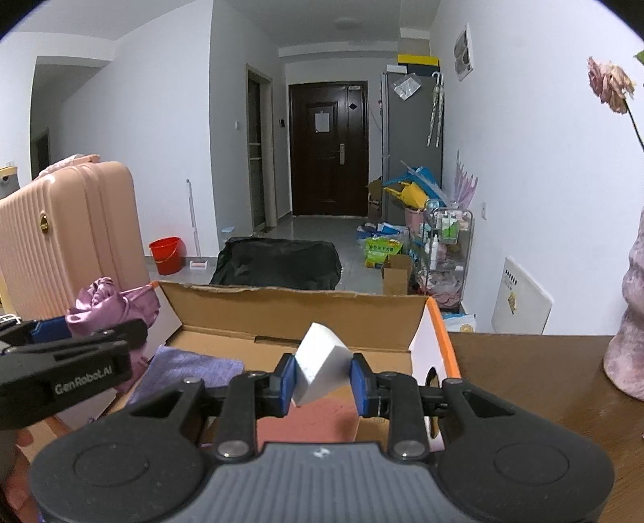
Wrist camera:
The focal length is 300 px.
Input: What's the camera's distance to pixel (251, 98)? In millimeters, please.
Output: Approximately 2979 millimeters.
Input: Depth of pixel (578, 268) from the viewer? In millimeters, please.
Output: 602 millimeters, roughly.
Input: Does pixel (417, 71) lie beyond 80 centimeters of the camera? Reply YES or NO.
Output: YES
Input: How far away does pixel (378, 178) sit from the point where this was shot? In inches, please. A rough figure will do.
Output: Around 166 inches.
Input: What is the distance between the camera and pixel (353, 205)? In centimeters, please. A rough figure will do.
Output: 446 centimeters from the camera.
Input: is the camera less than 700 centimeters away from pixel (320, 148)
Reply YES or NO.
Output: YES
